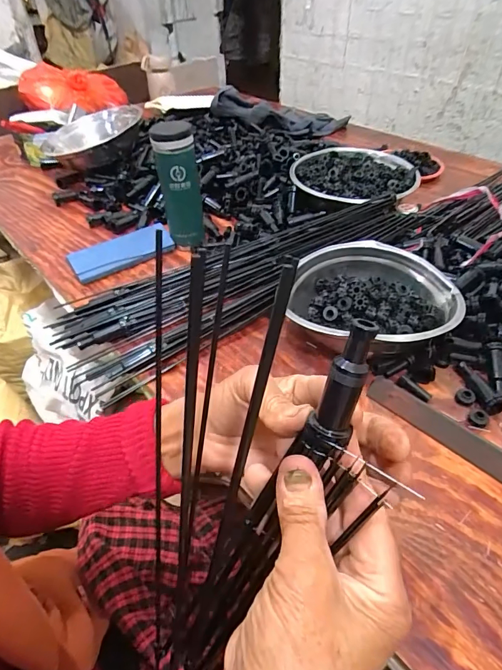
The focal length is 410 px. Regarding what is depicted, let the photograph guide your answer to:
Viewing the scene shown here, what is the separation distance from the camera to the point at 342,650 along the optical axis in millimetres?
166

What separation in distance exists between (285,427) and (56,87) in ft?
4.500

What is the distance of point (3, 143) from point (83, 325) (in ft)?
3.057

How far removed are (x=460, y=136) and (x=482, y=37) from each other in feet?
1.144

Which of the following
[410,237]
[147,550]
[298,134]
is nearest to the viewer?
[147,550]

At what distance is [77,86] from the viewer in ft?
3.853

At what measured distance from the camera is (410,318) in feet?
1.628

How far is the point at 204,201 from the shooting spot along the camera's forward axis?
2.474 feet

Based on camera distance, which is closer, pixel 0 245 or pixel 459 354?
pixel 459 354

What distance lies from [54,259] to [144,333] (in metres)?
0.281

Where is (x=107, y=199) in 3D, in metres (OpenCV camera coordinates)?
(-0.293, -0.277, 0.828)

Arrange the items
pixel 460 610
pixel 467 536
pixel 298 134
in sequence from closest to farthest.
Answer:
1. pixel 460 610
2. pixel 467 536
3. pixel 298 134

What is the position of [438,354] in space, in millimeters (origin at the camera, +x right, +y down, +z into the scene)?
(224, 23, 485)

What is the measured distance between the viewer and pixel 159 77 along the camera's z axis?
1.282 m

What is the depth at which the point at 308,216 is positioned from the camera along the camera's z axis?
690mm

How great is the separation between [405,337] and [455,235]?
29.0 cm

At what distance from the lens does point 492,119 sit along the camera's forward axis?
60.27 inches

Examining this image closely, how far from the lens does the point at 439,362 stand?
0.482 metres

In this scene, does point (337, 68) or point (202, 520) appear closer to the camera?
point (202, 520)

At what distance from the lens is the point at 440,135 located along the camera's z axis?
173.4cm

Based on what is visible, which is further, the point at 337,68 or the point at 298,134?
the point at 337,68

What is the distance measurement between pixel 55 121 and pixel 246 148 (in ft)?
1.730

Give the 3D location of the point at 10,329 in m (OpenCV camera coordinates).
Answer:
(-0.701, -0.017, 1.186)
